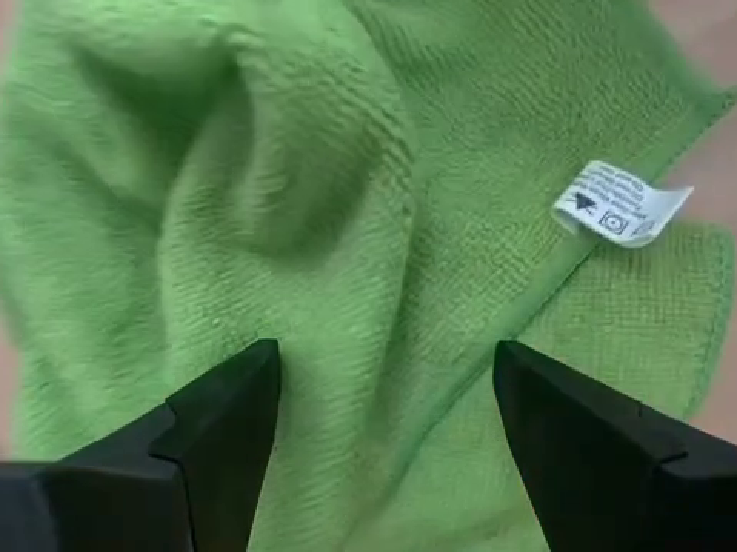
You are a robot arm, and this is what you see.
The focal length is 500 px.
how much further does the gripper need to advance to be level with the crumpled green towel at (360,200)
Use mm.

7

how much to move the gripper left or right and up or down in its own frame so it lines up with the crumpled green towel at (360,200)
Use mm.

left by 8 and up by 35

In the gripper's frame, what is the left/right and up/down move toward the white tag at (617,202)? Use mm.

right by 54 and up by 32

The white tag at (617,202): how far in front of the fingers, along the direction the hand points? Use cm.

2.1

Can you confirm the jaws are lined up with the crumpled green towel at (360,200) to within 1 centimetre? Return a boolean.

false

